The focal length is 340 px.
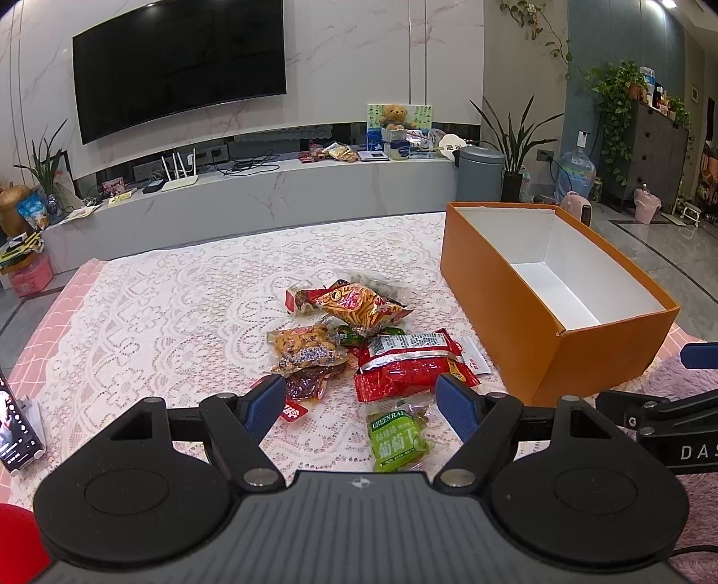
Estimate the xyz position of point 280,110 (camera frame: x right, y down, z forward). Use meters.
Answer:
(-0.426, -1.007, 1.544)

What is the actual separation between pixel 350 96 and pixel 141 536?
1920 mm

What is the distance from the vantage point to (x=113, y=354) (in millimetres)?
371

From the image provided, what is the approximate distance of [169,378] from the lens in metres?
0.345

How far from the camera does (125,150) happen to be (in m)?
1.413

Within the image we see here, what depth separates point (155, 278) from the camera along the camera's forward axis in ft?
1.742

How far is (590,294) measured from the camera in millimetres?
425

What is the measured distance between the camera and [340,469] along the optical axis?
26.4cm

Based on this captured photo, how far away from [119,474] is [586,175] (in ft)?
8.572

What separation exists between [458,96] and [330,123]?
2.576 ft

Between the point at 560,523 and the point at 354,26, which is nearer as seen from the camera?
the point at 560,523

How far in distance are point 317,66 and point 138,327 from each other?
5.345ft

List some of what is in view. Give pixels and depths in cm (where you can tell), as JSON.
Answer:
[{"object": "small green packet", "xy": [397, 440], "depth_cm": 25.2}, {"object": "purple fluffy mat", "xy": [682, 378]}, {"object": "stand", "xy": [34, 419]}, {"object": "empty orange box", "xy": [543, 337], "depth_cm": 26.1}, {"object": "long TV cabinet", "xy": [269, 198], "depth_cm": 156.7}, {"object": "big red packet", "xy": [411, 371], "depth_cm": 31.8}]

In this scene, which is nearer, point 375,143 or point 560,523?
point 560,523

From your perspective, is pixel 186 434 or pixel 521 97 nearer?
pixel 186 434

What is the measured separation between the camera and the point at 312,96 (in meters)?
1.536

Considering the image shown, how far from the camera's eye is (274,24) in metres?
1.177

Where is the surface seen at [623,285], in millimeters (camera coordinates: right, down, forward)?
(355, -19, 349)
